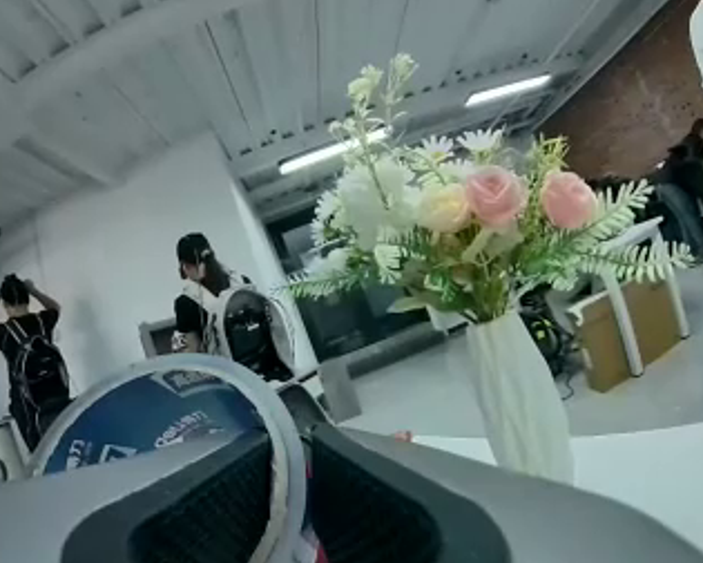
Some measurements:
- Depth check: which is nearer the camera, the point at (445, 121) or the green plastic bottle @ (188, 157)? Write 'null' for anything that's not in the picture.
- null
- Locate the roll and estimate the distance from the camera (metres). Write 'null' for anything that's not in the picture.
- (159, 421), 0.11 m
